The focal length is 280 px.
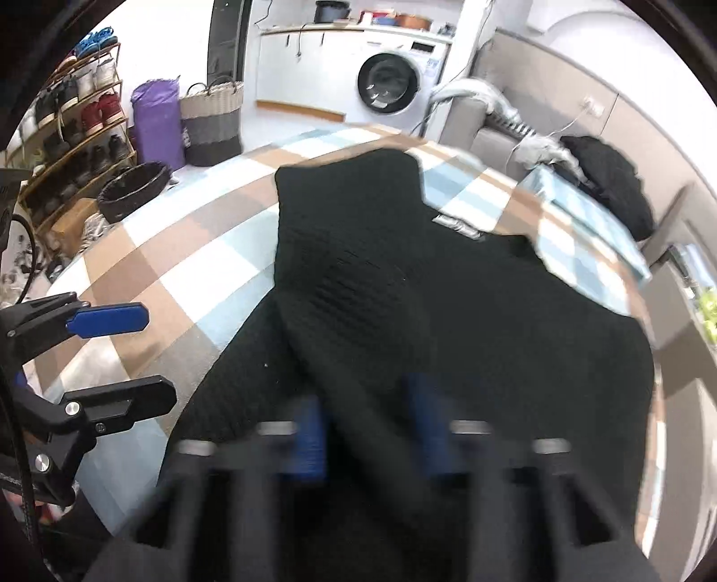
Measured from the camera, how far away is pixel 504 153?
1439mm

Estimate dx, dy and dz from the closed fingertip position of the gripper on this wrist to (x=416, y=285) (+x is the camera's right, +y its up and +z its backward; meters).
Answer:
(0.034, 0.057, -0.074)

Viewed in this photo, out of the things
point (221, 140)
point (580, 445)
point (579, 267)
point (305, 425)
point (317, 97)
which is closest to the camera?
point (305, 425)

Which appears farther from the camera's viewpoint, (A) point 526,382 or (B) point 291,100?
(B) point 291,100

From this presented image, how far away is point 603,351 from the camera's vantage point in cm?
20.4

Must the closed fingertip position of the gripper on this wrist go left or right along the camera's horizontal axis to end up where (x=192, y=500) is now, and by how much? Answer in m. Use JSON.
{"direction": "left", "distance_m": 0.041}

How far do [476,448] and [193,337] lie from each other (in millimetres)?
178

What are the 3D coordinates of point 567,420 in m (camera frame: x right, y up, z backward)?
(0.150, -0.082, -0.158)

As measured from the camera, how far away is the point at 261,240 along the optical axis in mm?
229

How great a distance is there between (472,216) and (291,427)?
1.120 feet

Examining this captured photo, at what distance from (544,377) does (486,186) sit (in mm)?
381

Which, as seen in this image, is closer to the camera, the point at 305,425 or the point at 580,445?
the point at 305,425

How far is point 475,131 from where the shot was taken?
4.921 feet

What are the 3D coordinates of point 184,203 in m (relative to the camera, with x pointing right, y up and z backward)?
(-0.225, 0.133, -0.258)

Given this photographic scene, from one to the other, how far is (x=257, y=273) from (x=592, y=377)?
0.995ft

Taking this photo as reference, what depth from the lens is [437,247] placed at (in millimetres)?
239

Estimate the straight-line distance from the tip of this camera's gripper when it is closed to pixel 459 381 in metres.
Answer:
0.066

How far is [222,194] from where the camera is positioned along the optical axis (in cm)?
27.8

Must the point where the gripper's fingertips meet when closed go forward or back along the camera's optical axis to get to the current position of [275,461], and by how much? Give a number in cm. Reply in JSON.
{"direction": "back", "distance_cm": 6.9}

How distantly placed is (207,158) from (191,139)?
0.628 feet

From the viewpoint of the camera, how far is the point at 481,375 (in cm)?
17.0

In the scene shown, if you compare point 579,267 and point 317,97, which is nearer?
point 579,267

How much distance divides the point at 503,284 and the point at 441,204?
16.0cm

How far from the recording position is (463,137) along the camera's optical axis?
5.063ft

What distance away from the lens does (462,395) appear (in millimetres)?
160

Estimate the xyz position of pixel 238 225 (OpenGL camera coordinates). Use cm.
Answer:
(-12.9, 8.5, -23.8)

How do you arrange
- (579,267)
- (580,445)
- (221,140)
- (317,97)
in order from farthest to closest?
(317,97) → (221,140) → (579,267) → (580,445)
